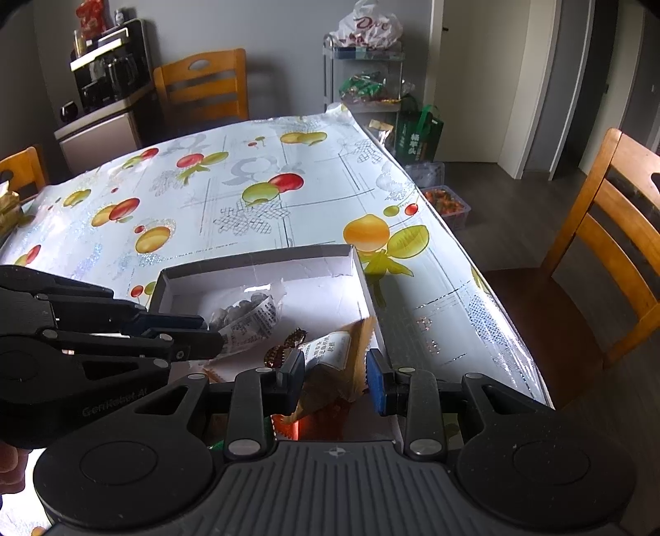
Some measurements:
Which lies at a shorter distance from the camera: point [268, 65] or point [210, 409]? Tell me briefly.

point [210, 409]

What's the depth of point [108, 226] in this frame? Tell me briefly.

That's 387 millimeters.

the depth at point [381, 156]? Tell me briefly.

I'd say 424 millimeters.

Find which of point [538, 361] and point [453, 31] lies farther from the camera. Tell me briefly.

Point [453, 31], it's more distant.

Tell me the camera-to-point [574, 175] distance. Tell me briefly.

Roughly 2151 millimeters.

